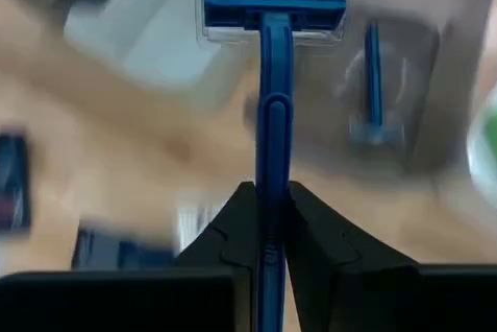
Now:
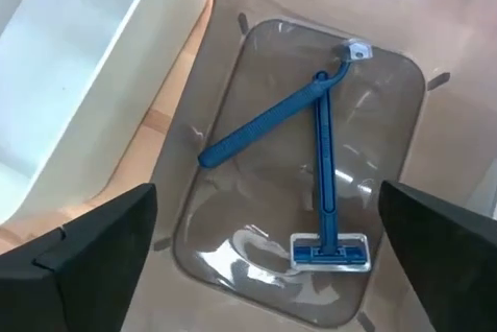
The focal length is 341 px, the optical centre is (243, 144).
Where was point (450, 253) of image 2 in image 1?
on the gripper
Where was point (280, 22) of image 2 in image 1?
hidden
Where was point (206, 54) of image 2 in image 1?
hidden
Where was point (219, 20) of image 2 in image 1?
hidden
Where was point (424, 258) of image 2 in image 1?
on the gripper
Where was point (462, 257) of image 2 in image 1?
on the gripper
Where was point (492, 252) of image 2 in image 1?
on the gripper
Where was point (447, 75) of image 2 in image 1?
[453, 29]
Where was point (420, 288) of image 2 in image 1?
on the gripper
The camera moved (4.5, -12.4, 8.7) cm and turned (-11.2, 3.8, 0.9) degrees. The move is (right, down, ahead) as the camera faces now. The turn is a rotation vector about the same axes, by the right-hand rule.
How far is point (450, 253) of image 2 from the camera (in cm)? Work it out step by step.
In image 1: it moves with the camera, so can't triangulate
Depth ≈ 8.3 cm
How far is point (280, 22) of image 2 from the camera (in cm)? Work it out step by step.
In image 1: hidden, so can't triangulate
Depth ≈ 22.6 cm
